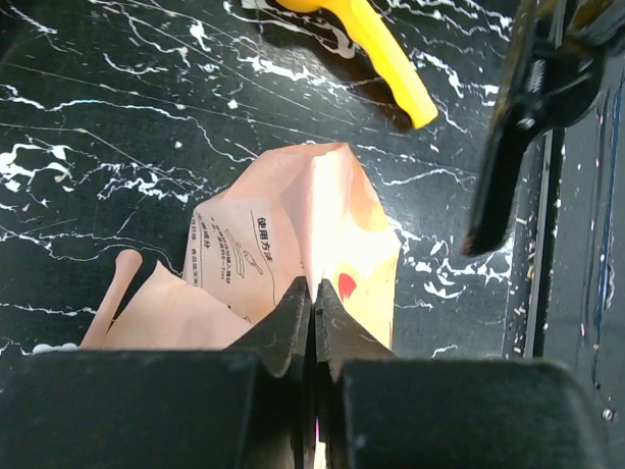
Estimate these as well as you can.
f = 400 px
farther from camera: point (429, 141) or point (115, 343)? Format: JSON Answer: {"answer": "point (429, 141)"}
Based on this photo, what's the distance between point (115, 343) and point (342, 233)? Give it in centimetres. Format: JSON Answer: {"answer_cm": 15.7}
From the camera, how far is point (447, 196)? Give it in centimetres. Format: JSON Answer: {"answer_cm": 33.3}
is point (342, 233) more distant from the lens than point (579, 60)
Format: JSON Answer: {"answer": true}
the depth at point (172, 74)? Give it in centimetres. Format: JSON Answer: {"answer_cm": 27.8}
